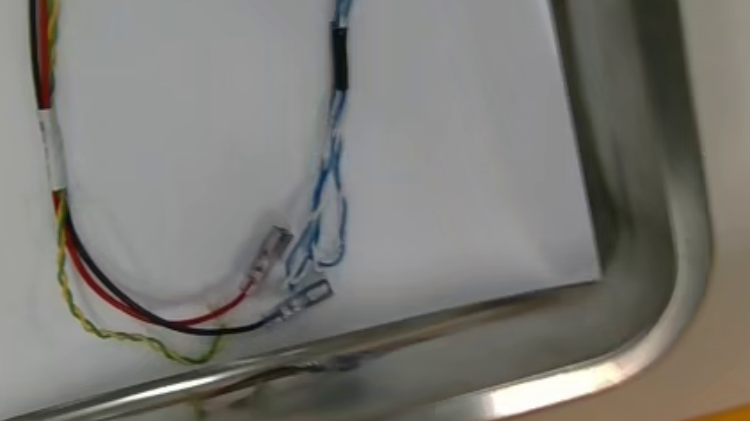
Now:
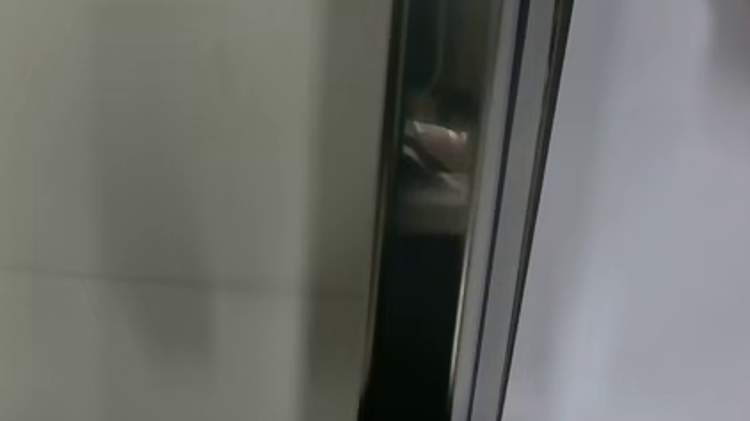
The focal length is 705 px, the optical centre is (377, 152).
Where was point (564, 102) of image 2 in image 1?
out of view
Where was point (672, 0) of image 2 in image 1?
out of view
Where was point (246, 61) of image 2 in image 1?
out of view
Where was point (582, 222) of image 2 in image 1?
out of view
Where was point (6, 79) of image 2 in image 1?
out of view
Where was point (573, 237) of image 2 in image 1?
out of view
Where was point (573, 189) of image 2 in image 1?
out of view
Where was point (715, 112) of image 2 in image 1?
out of view
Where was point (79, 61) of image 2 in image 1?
out of view
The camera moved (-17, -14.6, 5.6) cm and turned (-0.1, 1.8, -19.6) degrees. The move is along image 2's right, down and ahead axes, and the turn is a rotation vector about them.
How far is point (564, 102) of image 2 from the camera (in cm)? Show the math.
Match in image 1: out of view, so can't triangulate
Depth by eye ~ 10.4 cm
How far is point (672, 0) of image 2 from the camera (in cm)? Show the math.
Match in image 1: out of view, so can't triangulate
Depth by eye ~ 10.0 cm
